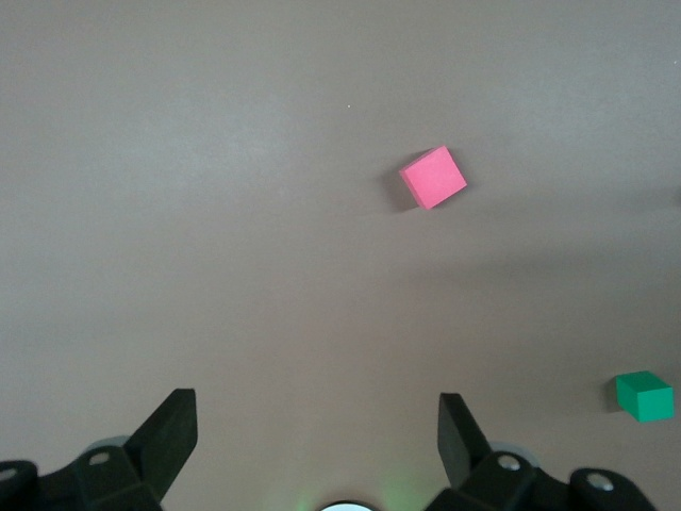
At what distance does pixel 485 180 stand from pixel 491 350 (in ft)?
0.846

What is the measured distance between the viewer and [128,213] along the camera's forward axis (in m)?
0.600

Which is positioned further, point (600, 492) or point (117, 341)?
point (117, 341)

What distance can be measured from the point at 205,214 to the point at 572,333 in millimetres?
576

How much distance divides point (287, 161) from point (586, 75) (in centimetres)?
41.8

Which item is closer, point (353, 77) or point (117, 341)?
point (353, 77)

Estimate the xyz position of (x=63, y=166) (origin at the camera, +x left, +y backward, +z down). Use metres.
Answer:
(0.403, -0.587, -0.134)

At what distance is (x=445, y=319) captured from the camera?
622 millimetres

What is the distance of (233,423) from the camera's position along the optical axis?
0.668m

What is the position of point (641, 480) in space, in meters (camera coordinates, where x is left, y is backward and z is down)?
(-0.488, -0.672, 0.362)

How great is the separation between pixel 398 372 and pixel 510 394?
0.181 metres

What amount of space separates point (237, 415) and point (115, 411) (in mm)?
202

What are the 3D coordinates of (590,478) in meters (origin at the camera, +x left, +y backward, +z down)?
(-0.059, -0.098, 0.052)

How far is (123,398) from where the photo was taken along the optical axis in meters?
0.664

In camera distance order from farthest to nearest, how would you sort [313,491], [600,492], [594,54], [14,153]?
[313,491] > [14,153] > [594,54] > [600,492]

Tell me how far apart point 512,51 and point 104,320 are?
2.319 feet

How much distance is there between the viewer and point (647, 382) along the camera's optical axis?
1.986 feet

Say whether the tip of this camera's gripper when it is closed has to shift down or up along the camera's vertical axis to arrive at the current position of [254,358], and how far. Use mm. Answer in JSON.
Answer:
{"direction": "down", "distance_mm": 91}

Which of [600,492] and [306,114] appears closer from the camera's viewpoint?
[600,492]

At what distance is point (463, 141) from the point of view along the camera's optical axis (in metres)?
0.567

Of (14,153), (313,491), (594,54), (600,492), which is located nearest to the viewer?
(600,492)

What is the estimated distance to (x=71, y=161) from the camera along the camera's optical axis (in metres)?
0.585

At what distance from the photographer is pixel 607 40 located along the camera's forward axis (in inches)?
21.10

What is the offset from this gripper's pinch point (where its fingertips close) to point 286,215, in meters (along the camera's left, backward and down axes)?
(0.072, -0.430, -0.126)

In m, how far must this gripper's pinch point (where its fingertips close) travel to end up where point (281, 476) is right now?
0.610

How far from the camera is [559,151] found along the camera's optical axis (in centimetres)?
56.6

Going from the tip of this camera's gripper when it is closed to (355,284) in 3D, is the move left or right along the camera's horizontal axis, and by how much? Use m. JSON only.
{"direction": "right", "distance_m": 0.028}
